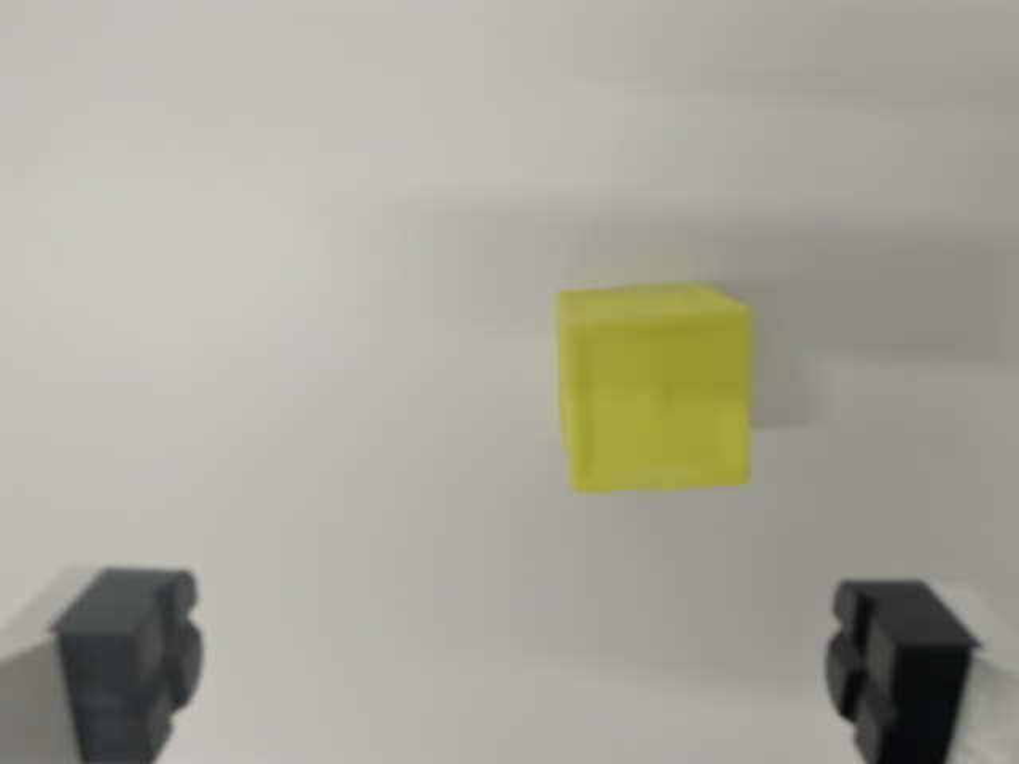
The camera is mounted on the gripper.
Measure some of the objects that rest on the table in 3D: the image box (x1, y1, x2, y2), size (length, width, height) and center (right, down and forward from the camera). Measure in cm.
yellow cube: [557, 285, 752, 492], [5.8, 5.6, 5.1], [4.5, -0.1, 26.6] cm

